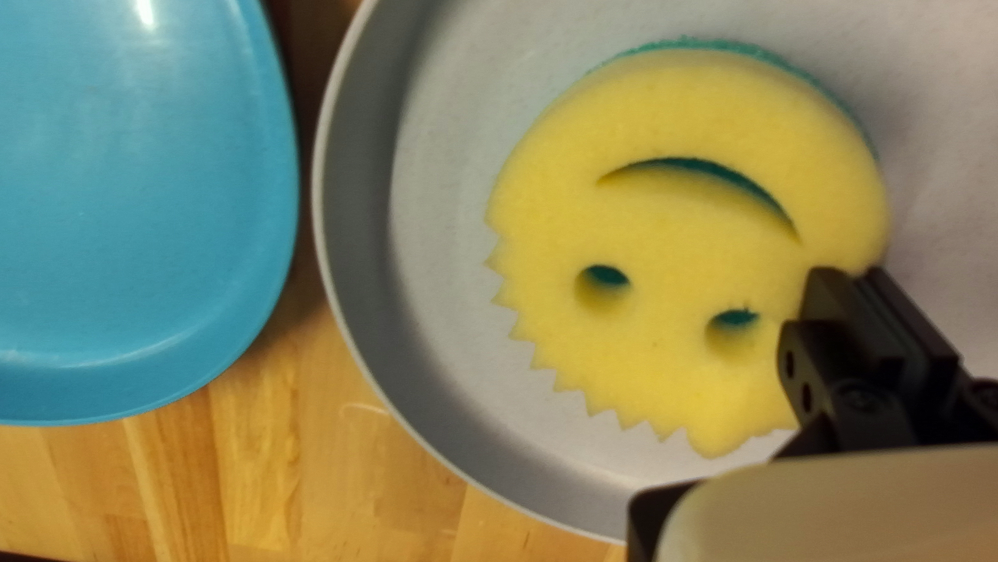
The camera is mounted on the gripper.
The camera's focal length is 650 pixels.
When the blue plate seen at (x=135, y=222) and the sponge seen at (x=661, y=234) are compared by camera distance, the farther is the blue plate.
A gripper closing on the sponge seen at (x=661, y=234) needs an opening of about 76 millimeters.
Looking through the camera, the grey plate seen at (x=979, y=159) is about 185 millimeters away.
